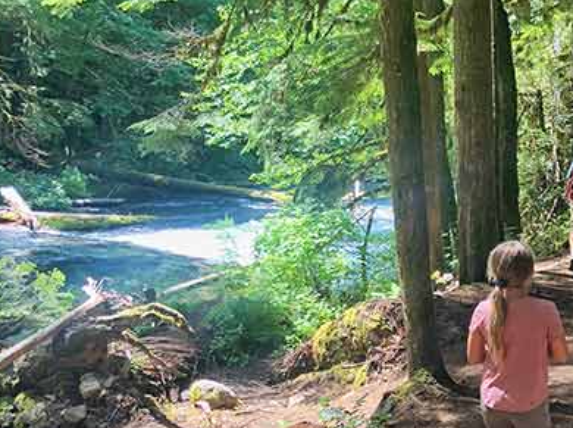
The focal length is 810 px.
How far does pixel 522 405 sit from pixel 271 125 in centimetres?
1173

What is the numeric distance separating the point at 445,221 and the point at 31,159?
22170 mm

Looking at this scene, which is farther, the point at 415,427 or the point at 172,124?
the point at 172,124

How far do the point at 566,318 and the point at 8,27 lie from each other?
31.3m

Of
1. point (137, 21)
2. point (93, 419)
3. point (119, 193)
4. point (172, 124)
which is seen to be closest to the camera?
point (93, 419)

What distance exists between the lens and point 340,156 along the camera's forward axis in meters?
16.1

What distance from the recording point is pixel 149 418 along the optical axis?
9.24 meters

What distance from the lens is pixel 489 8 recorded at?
9.46 meters

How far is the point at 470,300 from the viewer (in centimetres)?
903

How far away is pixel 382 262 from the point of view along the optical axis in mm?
15423

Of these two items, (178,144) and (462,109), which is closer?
(462,109)

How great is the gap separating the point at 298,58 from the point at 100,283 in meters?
5.27

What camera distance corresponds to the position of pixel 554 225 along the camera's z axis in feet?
55.9

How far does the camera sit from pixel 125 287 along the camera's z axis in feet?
51.3

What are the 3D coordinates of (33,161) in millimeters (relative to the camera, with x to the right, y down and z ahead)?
(-9800, -2056, 33137)

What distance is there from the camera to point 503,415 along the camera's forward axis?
4.10 m

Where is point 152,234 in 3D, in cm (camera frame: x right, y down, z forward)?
(-373, 59, 2341)

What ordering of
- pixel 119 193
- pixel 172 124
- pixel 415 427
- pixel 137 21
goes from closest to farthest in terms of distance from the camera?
pixel 415 427, pixel 172 124, pixel 119 193, pixel 137 21

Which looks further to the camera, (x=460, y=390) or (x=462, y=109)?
(x=462, y=109)

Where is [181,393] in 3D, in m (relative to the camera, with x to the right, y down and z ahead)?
(-1.33, 2.31, 10.59)

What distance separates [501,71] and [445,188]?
2278 millimetres

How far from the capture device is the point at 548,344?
4.01 m

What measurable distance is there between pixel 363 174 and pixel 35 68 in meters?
21.2
